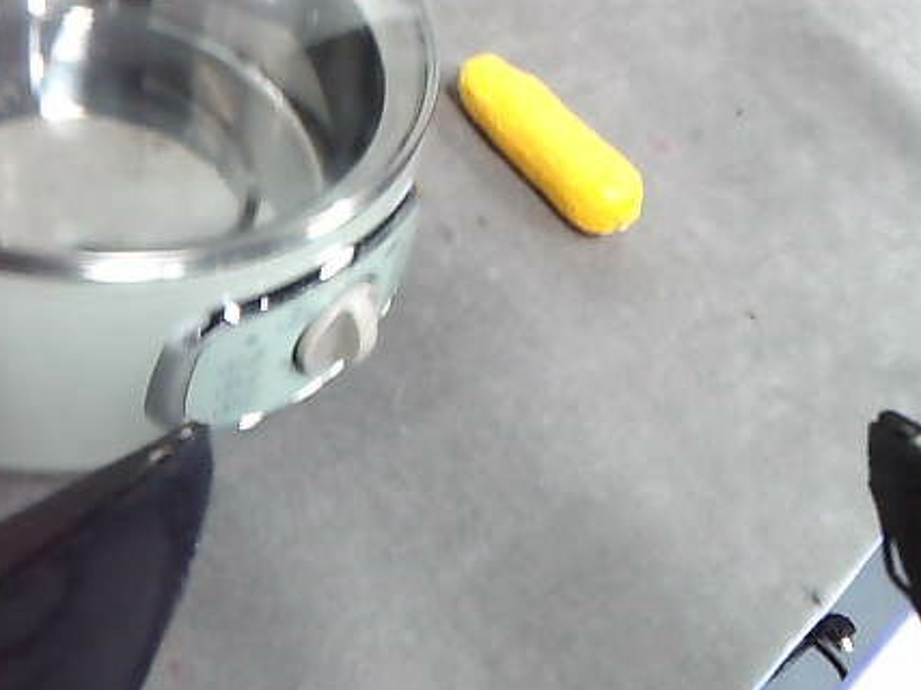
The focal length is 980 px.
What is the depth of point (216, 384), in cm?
31.9
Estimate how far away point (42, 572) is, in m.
0.093
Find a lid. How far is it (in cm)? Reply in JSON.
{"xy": [134, 57], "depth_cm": 43.3}
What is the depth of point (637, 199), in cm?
54.4
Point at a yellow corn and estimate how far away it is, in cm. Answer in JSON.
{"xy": [592, 184], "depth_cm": 53.2}
